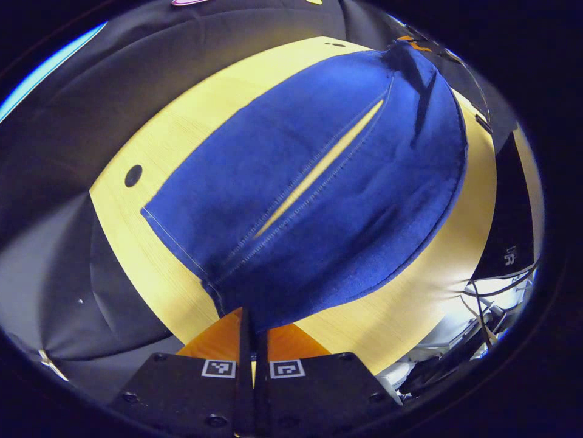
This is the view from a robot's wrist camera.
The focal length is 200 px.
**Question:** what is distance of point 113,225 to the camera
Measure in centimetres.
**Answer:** Approximately 25.7 centimeters.

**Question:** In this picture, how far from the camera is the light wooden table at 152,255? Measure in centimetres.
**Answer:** Approximately 23.8 centimeters.

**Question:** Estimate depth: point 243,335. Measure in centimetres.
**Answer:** Approximately 8.8 centimeters.

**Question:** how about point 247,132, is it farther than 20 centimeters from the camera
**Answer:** Yes.

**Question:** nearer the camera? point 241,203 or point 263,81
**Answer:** Point 241,203.

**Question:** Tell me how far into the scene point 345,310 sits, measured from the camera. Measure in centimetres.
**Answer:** Approximately 21.3 centimeters.

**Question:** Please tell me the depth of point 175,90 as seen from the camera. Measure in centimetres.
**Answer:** Approximately 29.8 centimeters.

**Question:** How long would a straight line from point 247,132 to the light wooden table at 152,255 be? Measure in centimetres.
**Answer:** Approximately 27.2 centimeters.

